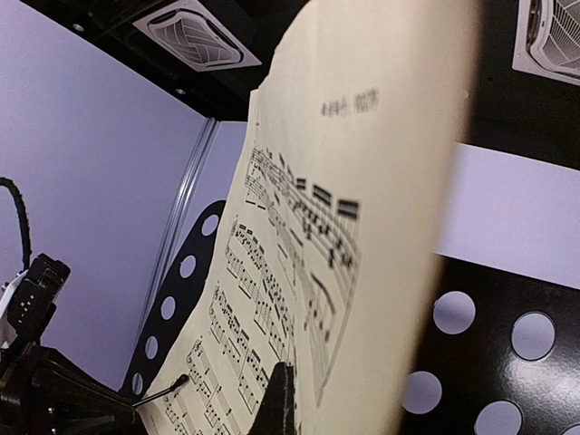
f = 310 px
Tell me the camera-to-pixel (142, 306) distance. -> Maybe 75.9cm.
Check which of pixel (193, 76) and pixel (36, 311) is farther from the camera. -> Pixel (193, 76) is deeper.
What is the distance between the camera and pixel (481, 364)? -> Close to 11.9cm.
